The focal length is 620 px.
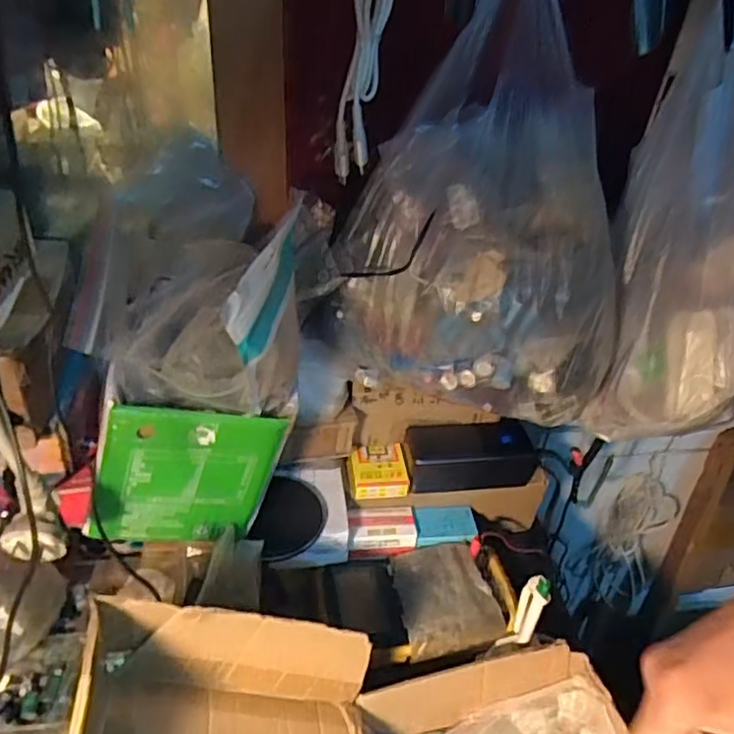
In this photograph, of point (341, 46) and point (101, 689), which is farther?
point (341, 46)

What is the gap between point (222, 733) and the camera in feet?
1.304

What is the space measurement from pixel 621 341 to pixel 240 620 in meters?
0.365

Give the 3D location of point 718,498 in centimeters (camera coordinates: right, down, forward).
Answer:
(51.6, 19.2, 88.2)

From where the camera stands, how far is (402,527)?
0.617m

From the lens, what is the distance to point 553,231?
453 millimetres

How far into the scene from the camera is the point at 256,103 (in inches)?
22.08

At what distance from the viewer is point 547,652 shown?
497 mm

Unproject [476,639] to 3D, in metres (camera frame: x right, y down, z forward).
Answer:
(0.099, 0.246, 0.555)

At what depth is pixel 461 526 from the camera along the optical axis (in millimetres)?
638

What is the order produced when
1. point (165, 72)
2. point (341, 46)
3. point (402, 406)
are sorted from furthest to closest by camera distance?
point (165, 72) → point (402, 406) → point (341, 46)

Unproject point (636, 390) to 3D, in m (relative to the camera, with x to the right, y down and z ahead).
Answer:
(0.235, 0.021, 0.530)

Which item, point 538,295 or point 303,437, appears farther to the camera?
point 303,437

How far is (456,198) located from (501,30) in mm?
124

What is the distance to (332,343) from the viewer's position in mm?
592

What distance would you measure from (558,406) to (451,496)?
0.201 meters

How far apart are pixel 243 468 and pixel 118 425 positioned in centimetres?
9.8

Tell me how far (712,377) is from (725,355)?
2.1 cm

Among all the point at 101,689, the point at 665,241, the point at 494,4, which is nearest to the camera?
the point at 101,689

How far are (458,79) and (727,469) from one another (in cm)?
68.8

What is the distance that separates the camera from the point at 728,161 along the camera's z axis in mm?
480

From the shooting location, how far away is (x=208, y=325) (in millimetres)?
445

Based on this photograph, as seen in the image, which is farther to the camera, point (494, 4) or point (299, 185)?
point (299, 185)
